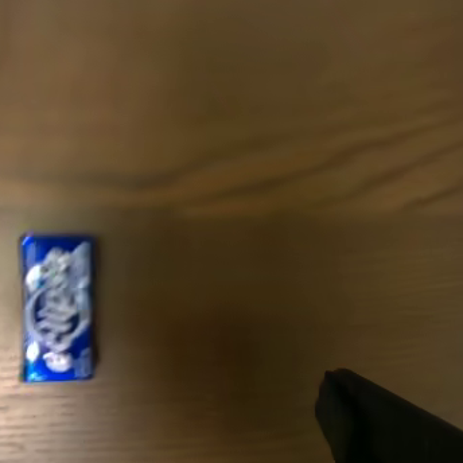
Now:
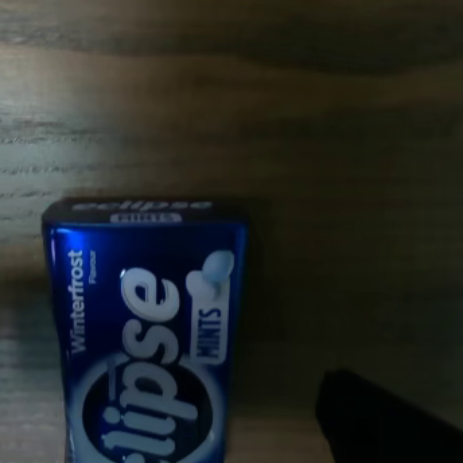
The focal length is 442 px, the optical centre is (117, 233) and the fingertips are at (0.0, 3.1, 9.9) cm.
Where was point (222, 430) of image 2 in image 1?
[90, 321]
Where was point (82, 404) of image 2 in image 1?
[30, 308]
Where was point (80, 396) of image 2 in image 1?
[29, 304]
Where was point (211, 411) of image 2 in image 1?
[84, 309]
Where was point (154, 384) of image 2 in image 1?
[58, 298]
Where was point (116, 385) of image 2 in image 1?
[43, 299]
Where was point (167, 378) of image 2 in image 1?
[63, 295]
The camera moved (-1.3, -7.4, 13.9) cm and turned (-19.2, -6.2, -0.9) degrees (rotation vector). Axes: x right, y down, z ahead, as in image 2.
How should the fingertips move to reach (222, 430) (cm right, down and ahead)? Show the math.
Same point in image 1: (90, 321)
Lens distortion: small
Corrected for the turn = (90, 321) rotated by (19.2, 6.2, 0.9) degrees = (138, 171)
Shift in y = 171 - 430 = -259 px
Pixels from centre = 171 - 233 = -62 px
Depth = (focal length · move down - pixels from centre · move ahead) / shift = (442 · (-7.4) - (-62) · 13.9) / (-259) = (-3270.8 - (-861.8)) / (-259) = -2409 / (-259) = 9.3 cm
Right of the camera = (x - centre x) · depth / focal length = (222 - 117) · 9.3 / 442 = 2.2 cm
Down from the camera = (y - centre y) · depth / focal length = (430 - 233) · 9.3 / 442 = 4.1 cm
Offset = (right, down, depth) - fingertips = (2.2, 4.1, 9.3) - (0.0, 3.1, 9.9) = (2.2, 1.0, -0.6) cm
Would the fingertips close on that exact spot? maybe
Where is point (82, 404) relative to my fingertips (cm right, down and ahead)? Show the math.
Same point in image 1: (30, 308)
Lens distortion: small
Corrected for the turn = (30, 308) rotated by (19.2, 6.2, 0.9) degrees = (79, 157)
Shift in y = 157 - 404 = -247 px
Pixels from centre = 157 - 233 = -76 px
Depth = (focal length · move down - pixels from centre · move ahead) / shift = (442 · (-7.4) - (-76) · 13.9) / (-247) = (-3270.8 - (-1056.4)) / (-247) = -2214.4 / (-247) = 9.0 cm
Right of the camera = (x - centre x) · depth / focal length = (82 - 117) · 9.0 / 442 = -0.7 cm
Down from the camera = (y - centre y) · depth / focal length = (404 - 233) · 9.0 / 442 = 3.5 cm
Offset = (right, down, depth) - fingertips = (-0.7, 3.5, 9.0) - (0.0, 3.1, 9.9) = (-0.7, 0.4, -0.9) cm
Would the fingertips close on that exact spot? yes
